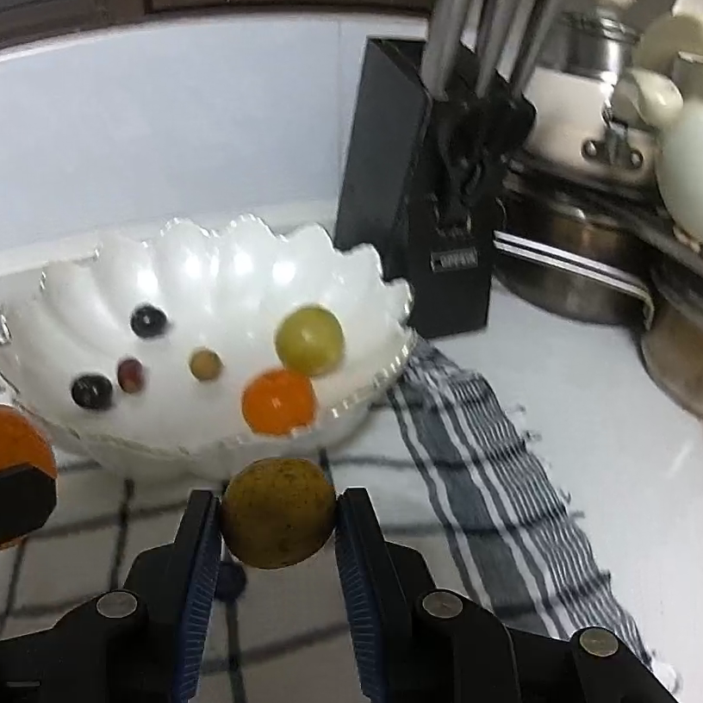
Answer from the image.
Which side of the bowl at (183, 268) would you tap to send it toward the middle of the picture, right or left?
left

Swiping on a touchscreen showing this image from the black knife block at (430, 198) straight over to the small yellow-brown fruit at (278, 511), would the swipe go left or right?
left

To drag the black knife block at (430, 198) away from the green fruit at (309, 336), should I pull it rightward in the picture?
yes

If an ultrasonic sensor beside the lens pinged both, which echo would return first: the small yellow-brown fruit at (278, 511) or the green fruit at (309, 336)?
the small yellow-brown fruit

Subtracting the camera distance of the small yellow-brown fruit at (278, 511) from that of the green fruit at (309, 336), is the result negative or positive?
positive

If this photo were rotated 180 degrees, would the bowl at (183, 268) end up left of centre?
no

